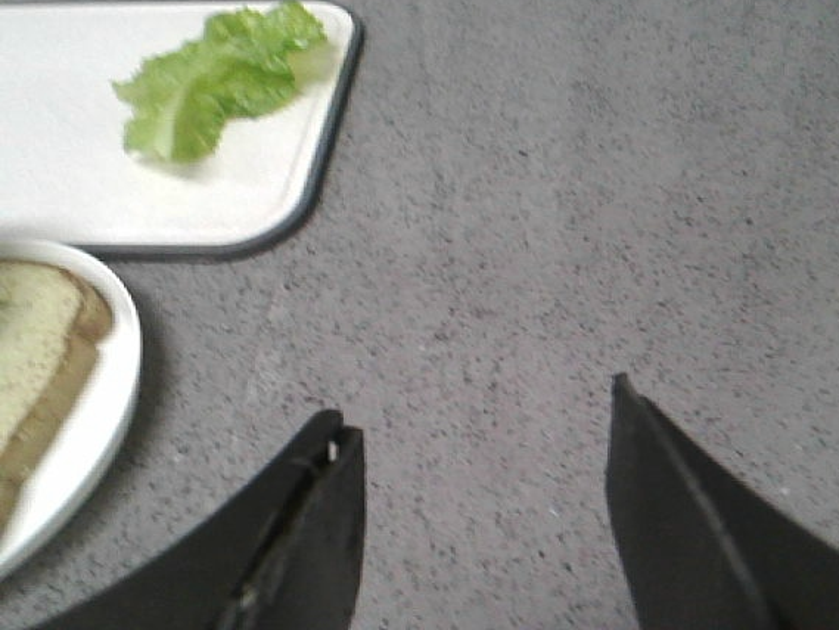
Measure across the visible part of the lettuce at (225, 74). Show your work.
Physical span ≈ 13.6 cm
Edge pixels: (124, 140), (314, 18)
Span in the image = sqrt((314 - 124)^2 + (140 - 18)^2) = 226 px
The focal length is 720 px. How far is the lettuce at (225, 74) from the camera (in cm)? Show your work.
Distance from the camera = focal length * physical span / span in the image = 720 * 13.6 / 226 = 43.3 cm
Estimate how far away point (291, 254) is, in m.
0.370
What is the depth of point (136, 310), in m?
0.324
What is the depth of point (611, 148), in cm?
40.8
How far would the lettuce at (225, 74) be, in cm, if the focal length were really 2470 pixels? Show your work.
Distance from the camera = focal length * physical span / span in the image = 2470 * 13.6 / 226 = 148.6 cm
